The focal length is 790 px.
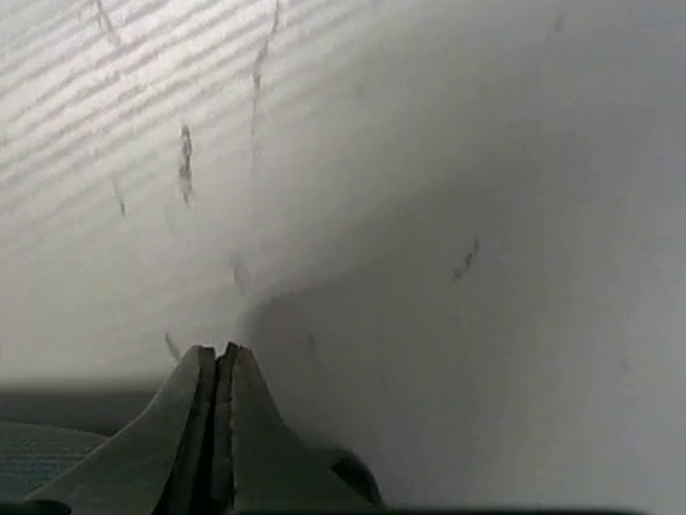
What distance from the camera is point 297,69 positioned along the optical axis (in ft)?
0.52

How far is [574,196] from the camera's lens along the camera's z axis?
16.5 cm

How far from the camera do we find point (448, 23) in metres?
0.16

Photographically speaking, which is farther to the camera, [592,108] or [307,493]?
[592,108]

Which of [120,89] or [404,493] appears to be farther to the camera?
[404,493]

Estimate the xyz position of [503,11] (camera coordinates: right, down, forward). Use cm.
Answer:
(3.0, -4.7, 15.7)

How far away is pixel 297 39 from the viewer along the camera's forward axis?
158 millimetres

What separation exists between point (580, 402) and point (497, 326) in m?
0.03

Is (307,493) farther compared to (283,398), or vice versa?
(283,398)

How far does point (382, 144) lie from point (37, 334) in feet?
0.28

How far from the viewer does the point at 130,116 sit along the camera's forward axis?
0.16 m

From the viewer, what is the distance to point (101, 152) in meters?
0.16

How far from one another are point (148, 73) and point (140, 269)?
0.135ft

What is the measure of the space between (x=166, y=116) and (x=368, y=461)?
8.7 centimetres

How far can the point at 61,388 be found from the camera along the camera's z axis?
17.3 cm

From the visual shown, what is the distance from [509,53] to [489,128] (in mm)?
15

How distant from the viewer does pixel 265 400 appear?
113mm

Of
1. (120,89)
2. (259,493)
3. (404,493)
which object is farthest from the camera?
(404,493)

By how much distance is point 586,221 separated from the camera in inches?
6.56

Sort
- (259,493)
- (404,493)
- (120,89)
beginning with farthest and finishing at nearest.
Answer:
(404,493) → (120,89) → (259,493)

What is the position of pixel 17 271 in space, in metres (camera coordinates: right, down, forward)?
(-0.072, 0.003, 0.167)

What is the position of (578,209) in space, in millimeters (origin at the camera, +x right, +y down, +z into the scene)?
(47, -10, 166)

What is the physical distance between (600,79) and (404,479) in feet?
0.31
